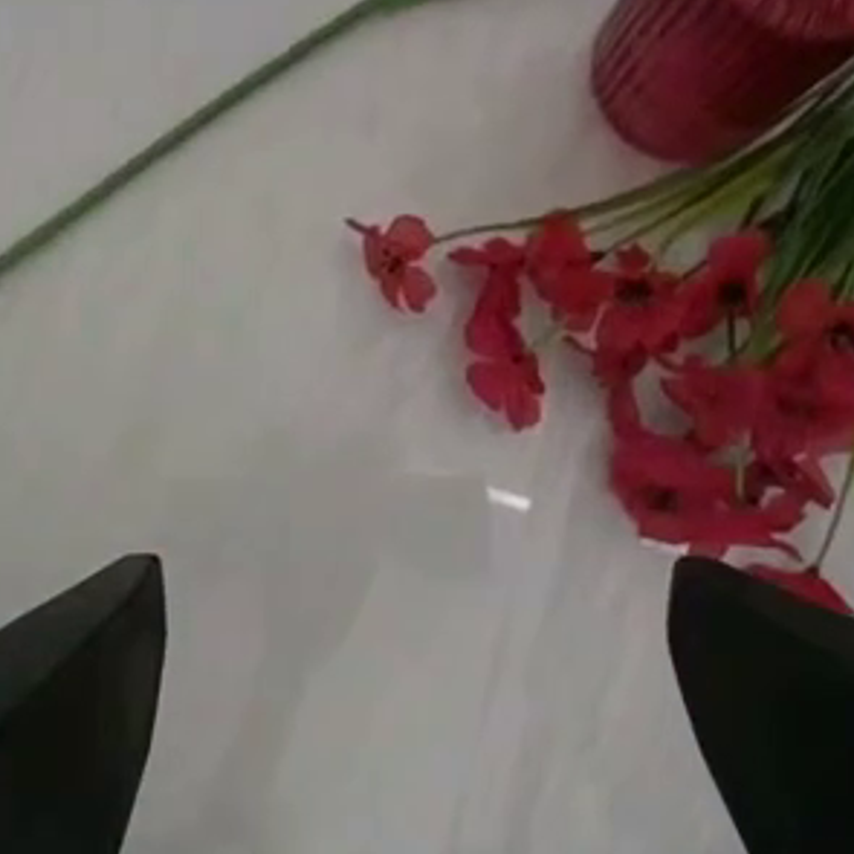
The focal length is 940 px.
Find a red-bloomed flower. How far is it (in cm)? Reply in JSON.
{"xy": [398, 247], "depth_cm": 27.4}
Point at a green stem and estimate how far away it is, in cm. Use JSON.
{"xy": [357, 13], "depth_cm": 29.6}
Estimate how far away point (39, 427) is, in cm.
29.4
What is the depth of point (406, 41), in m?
0.298
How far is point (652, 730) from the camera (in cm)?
29.9
